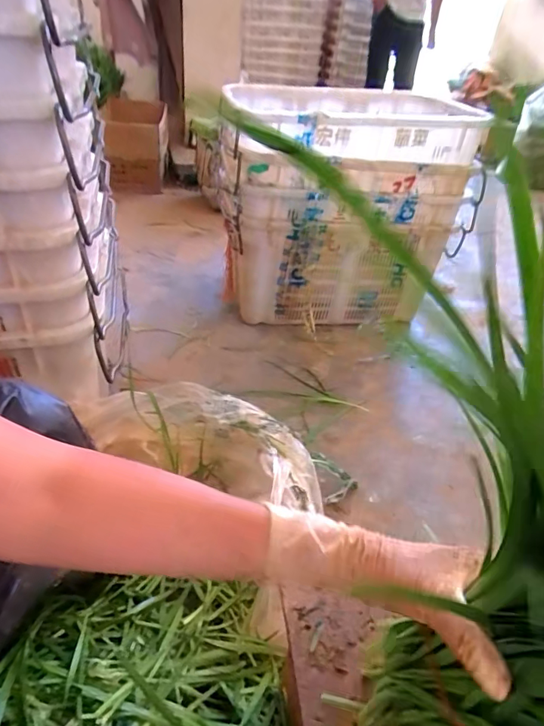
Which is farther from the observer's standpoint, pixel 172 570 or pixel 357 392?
pixel 357 392

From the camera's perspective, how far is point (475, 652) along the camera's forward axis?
0.828ft

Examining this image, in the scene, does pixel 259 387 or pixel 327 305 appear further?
pixel 327 305

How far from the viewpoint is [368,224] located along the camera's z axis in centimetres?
134.4

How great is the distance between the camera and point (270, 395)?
3.895 ft

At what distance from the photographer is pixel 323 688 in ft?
1.32

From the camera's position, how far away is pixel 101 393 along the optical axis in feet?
2.83

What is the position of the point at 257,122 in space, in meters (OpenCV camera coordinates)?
(-0.036, -0.624, 1.170)

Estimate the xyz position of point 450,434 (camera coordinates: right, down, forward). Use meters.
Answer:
(0.439, 0.177, 1.109)

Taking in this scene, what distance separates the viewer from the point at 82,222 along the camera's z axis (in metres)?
0.64

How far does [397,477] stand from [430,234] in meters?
0.79

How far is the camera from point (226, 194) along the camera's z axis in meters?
1.27

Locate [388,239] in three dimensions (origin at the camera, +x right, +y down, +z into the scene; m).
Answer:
(0.358, -0.382, 1.394)

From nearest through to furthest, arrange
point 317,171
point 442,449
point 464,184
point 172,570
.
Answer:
1. point 172,570
2. point 442,449
3. point 317,171
4. point 464,184

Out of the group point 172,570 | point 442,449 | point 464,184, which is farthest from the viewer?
point 464,184

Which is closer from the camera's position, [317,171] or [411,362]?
[317,171]

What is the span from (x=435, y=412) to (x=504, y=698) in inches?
39.60

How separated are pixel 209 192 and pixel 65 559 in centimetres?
219.2

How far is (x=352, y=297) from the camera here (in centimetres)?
148.8

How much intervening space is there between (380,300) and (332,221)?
0.35 metres

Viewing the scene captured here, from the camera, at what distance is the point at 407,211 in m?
1.35

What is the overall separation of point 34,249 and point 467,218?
4.167 feet

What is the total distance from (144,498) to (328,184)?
3.619 ft
